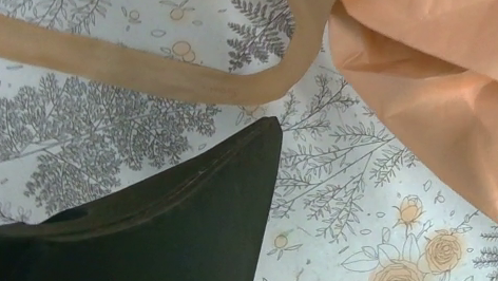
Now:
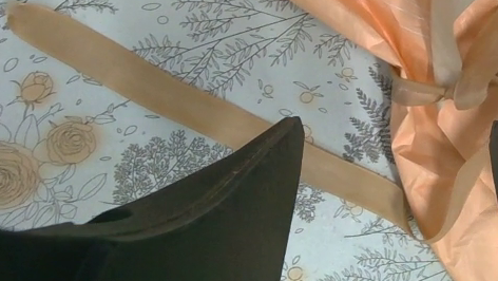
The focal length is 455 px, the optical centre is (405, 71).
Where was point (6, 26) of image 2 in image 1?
out of view
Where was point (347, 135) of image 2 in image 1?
[229, 42]
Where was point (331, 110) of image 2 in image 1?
[206, 21]
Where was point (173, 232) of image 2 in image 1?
on the gripper
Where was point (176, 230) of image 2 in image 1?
on the gripper
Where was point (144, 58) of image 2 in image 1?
out of view
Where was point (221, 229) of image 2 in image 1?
on the gripper
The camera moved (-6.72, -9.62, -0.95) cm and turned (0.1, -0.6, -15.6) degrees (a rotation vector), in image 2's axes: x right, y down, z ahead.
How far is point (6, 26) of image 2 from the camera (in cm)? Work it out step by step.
Match in image 1: out of view, so can't triangulate
Depth by eye ≈ 27.5 cm
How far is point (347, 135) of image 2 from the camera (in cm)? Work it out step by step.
Match in image 1: (229, 42)
Lens distortion: small
Corrected for the turn = (229, 42) rotated by (-0.1, 0.6, 15.6) degrees = (249, -3)
Parallax in y = -3 - 135 = -138 px
Pixels from centre = -3 - 71 = -74 px
Depth = (focal length * move down - pixels from centre * move ahead) / parallax = (455 * (-9.62) - (-74) * (-0.95)) / (-138) = (-4377.1 - 70.3) / (-138) = -4447.4 / (-138) = 32.2 cm
